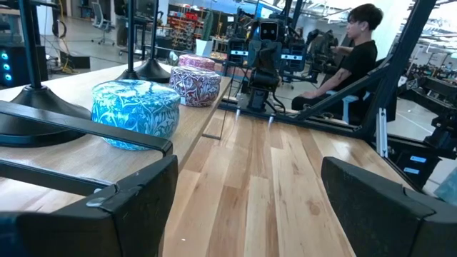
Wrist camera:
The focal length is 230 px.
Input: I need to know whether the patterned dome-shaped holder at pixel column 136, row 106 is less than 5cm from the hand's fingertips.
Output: nope
